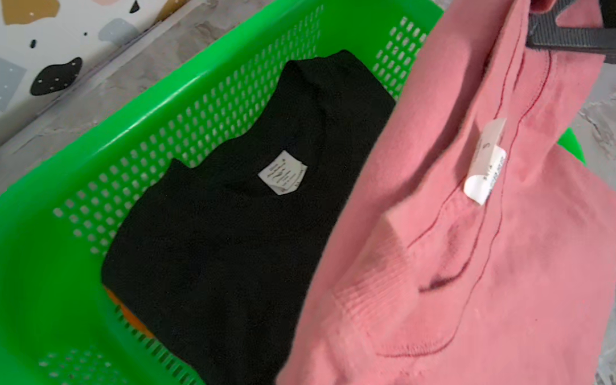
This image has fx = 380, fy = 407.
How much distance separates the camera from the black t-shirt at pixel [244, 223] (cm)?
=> 25.7 cm.
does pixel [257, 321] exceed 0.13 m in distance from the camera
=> Yep.
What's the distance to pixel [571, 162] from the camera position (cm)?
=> 25.4 cm.
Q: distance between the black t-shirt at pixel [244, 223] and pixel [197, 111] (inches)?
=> 3.0 in.
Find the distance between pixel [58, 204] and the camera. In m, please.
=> 0.207 m.
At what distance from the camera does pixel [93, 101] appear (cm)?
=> 32.5 cm.
